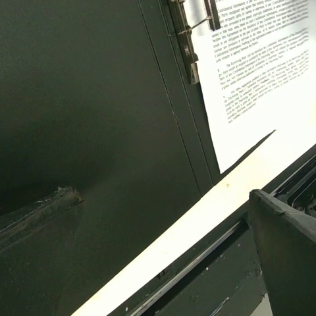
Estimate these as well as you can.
(1) Does the black cover at pixel (60, 99) appear on the right-hand side relative to the gripper?
1) Yes
2) No
Solution: 2
(2) Estimate how much forward motion is left before the fingertips draw level with the black cover at pixel (60, 99).
1) 5.8 cm
2) 12.5 cm
Solution: 1
